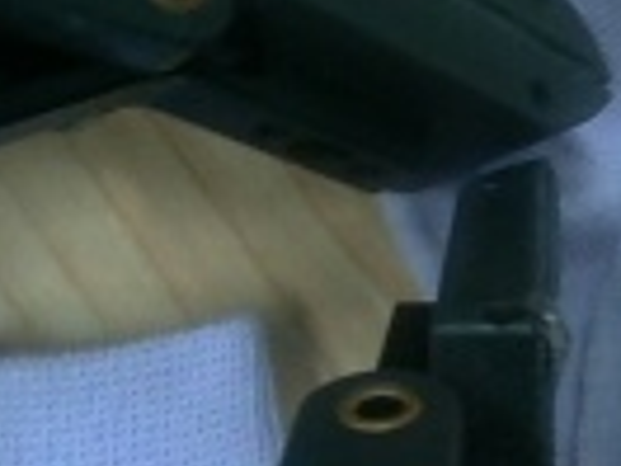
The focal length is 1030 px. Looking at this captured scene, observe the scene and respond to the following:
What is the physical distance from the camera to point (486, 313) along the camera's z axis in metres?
0.067

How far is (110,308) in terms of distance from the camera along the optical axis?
0.394ft

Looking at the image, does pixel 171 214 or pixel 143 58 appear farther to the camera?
pixel 171 214

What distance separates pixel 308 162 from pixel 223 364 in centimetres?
2.2

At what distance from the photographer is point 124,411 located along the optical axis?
0.105 meters

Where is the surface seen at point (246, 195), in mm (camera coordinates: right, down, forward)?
(-7, -4, 121)

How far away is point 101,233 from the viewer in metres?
0.123

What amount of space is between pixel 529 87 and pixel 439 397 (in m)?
0.039

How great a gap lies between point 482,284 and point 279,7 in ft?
0.086

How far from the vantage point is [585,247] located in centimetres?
10.0

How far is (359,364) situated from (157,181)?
0.104ft

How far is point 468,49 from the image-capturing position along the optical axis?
88mm

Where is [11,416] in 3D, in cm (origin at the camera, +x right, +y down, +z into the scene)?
(-2.8, 1.8, 10.8)

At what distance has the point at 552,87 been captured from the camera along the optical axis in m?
0.091

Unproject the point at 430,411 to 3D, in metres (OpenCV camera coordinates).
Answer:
(0.007, 0.011, 0.062)

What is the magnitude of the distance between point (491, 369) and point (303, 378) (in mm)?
51

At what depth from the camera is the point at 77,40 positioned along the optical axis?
7.1cm

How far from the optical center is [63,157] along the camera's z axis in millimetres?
126
